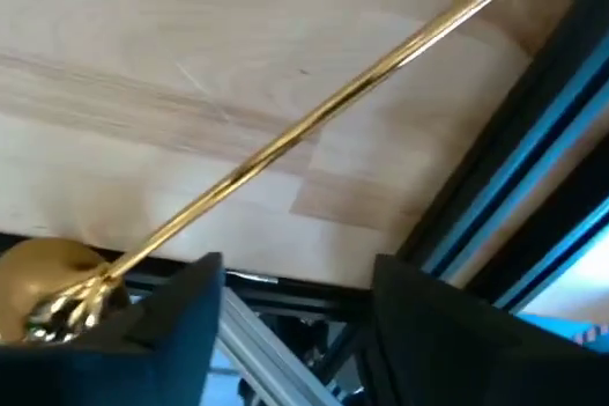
Measured from the fingertips, the gold holder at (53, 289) is 10.8cm away.
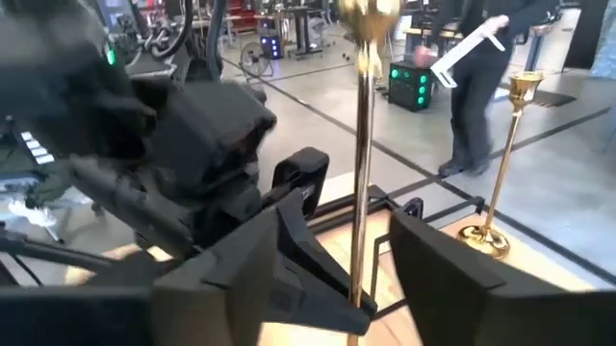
Measured from the fingertips, the gold candle stick holder at (482, 236) is 42.2cm away.
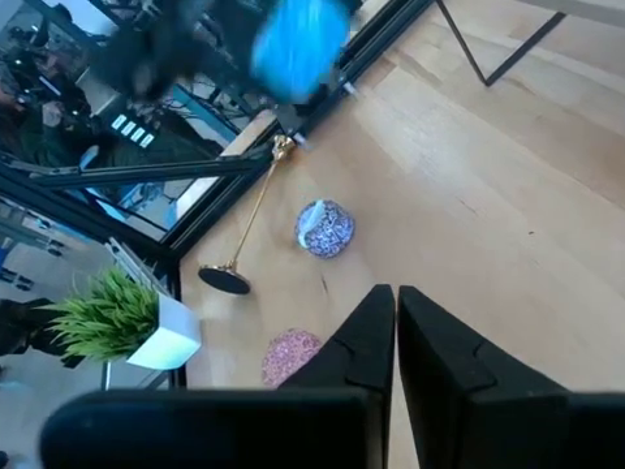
Measured from the fingertips, the gold holder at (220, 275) is 43.8cm away.
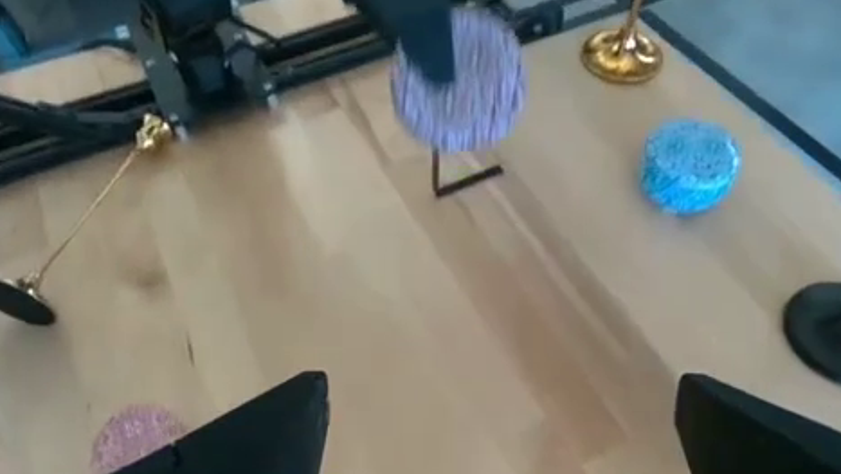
Measured from the fingertips, the gold candle stick holder at (623, 58) is 44.8cm away.
